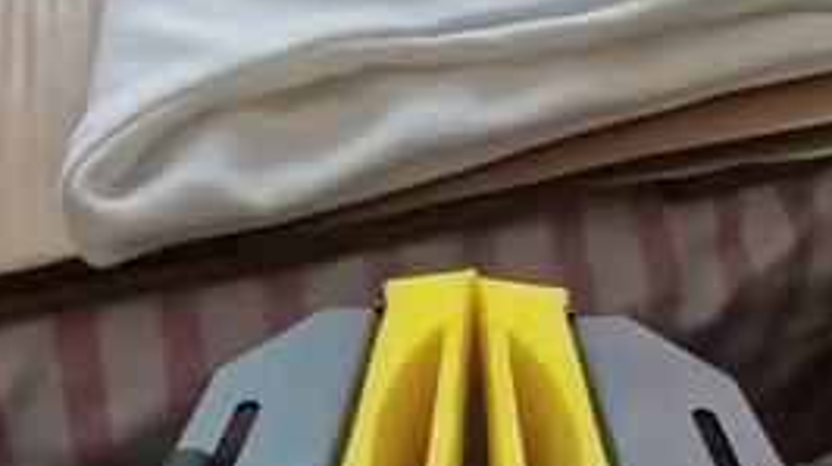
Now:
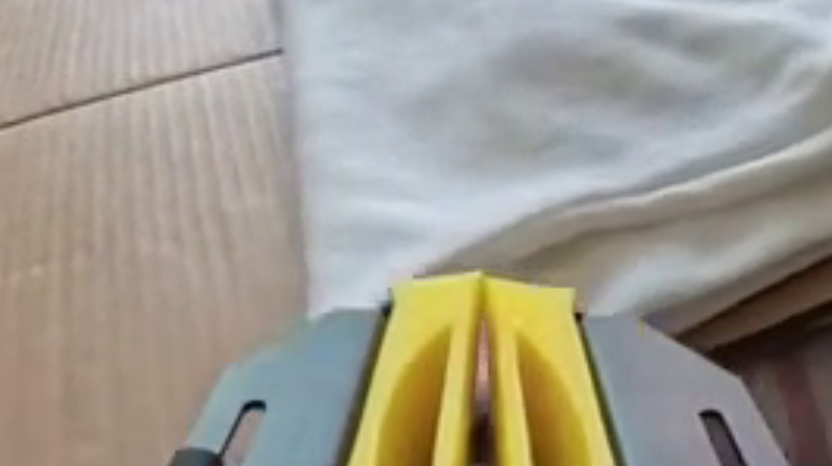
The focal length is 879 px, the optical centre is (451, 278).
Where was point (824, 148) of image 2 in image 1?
[626, 16]
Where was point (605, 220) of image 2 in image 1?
[390, 57]
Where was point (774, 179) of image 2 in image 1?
[570, 39]
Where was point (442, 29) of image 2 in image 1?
out of view
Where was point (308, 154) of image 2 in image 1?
out of view
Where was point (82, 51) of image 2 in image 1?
out of view
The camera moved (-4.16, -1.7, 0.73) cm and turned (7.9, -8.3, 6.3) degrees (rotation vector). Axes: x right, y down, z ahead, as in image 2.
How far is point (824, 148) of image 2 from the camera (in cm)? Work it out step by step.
Same point in image 1: (626, 16)
Lens distortion: too large to triangulate
Estimated depth ≈ 35.4 cm
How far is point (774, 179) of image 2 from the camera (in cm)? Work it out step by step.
Same point in image 1: (570, 39)
Lens distortion: too large to triangulate
Estimated depth ≈ 35.4 cm
